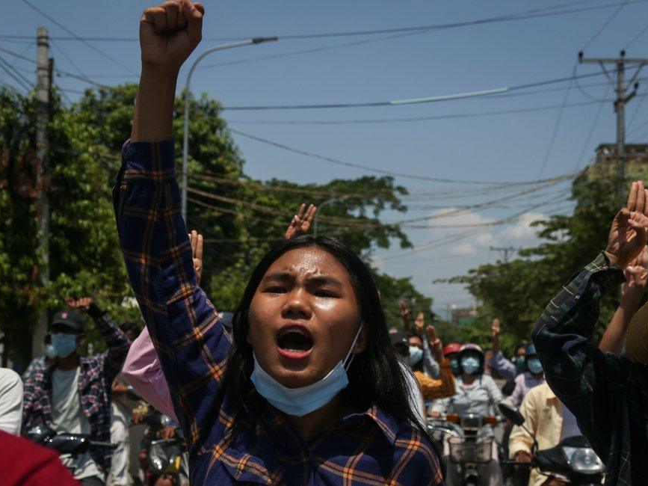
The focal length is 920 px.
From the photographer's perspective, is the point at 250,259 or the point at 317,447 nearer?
the point at 317,447

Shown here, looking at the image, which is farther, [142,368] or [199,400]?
[142,368]

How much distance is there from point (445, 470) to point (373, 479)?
29cm

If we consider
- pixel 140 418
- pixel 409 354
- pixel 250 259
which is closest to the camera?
pixel 409 354

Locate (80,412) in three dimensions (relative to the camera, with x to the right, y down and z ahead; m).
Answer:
(-1.70, 1.18, 6.36)

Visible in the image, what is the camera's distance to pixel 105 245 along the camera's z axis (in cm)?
1514

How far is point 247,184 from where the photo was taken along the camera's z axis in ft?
102

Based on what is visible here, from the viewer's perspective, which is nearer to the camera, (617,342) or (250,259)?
(617,342)

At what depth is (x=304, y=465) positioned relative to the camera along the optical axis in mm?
2380

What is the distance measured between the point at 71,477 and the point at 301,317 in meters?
1.33

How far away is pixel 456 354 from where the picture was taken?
1036 centimetres

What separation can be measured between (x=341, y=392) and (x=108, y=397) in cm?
417

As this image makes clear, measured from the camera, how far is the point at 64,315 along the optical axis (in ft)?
24.7

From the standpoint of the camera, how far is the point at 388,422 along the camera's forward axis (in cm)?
246

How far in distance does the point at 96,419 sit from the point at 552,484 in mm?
3100

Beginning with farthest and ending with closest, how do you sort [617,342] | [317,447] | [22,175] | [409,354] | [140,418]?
1. [22,175]
2. [140,418]
3. [409,354]
4. [617,342]
5. [317,447]

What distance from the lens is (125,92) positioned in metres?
32.6

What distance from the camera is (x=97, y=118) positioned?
32.0 meters

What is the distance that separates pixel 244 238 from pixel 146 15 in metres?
31.0

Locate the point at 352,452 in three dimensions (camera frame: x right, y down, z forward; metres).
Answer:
(0.07, 0.55, 2.40)

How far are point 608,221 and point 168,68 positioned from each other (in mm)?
21965

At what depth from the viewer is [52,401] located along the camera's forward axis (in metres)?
6.37

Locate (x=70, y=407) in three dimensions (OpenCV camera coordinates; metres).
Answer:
(-1.77, 1.15, 6.37)
